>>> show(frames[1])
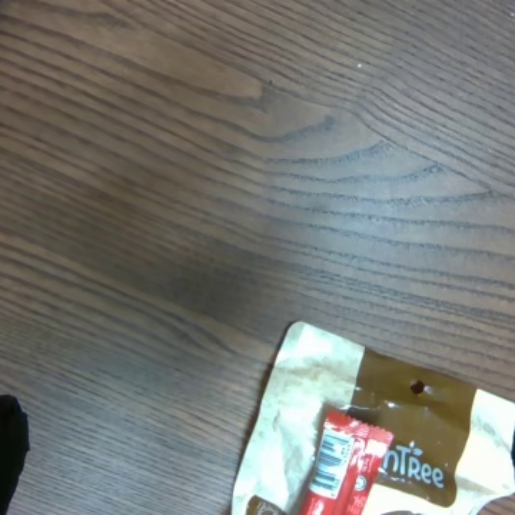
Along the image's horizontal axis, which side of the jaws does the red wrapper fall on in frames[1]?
Right.
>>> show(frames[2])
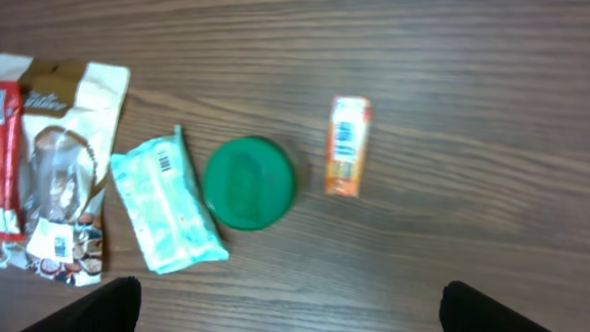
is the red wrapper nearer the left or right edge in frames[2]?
Left.
